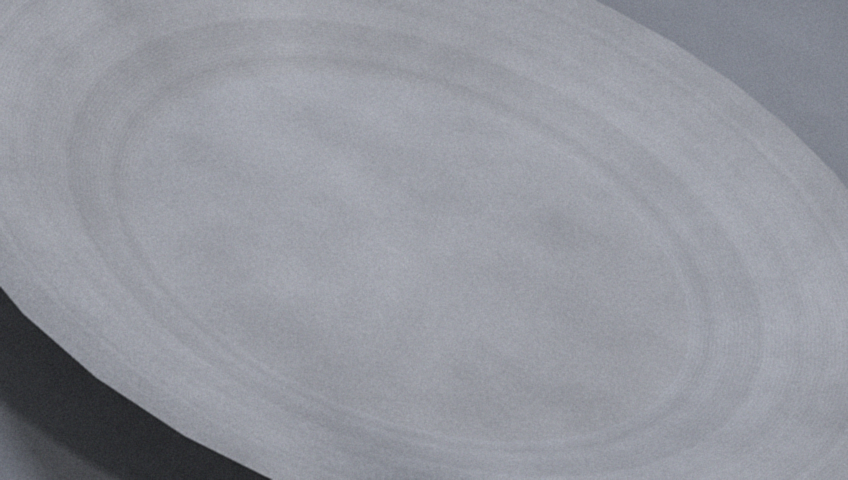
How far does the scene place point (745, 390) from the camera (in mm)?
419

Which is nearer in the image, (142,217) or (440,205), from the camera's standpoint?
(142,217)

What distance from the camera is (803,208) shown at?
47.1 centimetres

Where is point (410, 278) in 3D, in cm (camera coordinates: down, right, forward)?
(0.8, -0.3, 42.3)

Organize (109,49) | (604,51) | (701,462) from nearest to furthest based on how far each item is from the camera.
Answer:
(701,462), (109,49), (604,51)

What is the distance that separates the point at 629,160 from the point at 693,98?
0.027 metres

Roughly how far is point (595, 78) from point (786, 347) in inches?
3.82

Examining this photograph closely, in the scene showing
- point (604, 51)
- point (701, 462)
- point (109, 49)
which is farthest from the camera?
point (604, 51)

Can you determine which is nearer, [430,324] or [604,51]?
[430,324]

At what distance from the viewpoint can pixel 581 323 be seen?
429mm

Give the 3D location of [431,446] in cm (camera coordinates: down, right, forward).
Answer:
(3.8, 0.1, 37.8)

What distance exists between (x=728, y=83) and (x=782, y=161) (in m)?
0.029

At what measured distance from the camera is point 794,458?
1.291ft

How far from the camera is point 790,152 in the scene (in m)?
0.484

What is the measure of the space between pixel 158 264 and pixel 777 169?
0.522 ft

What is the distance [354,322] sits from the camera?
0.405 m

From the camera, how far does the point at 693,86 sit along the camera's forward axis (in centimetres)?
49.9

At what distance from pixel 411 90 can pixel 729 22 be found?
0.432 feet

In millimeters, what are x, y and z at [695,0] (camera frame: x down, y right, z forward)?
(-68, 78, 582)

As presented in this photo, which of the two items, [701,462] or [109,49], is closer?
[701,462]

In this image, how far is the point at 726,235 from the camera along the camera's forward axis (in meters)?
0.465

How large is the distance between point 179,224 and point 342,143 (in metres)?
0.056

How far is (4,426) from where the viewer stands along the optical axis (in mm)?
357
